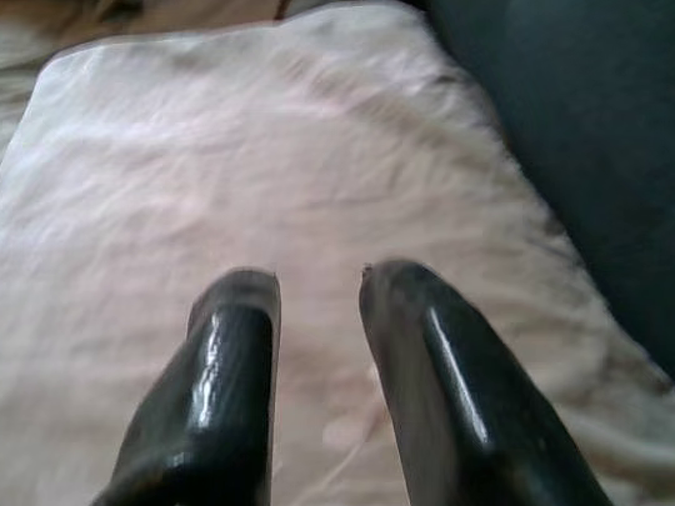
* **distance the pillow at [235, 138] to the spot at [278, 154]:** 33mm
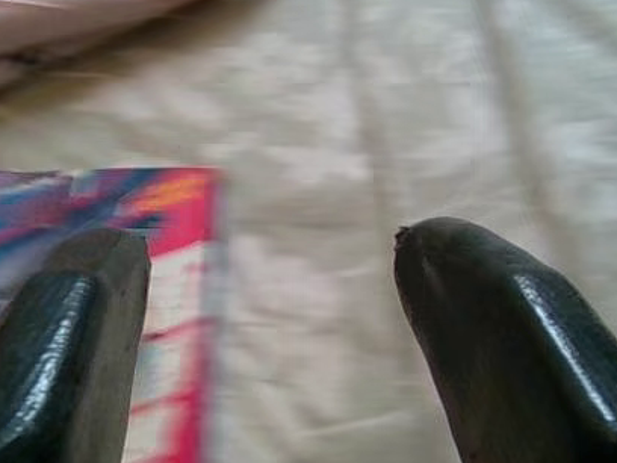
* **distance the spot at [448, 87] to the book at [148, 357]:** 255mm
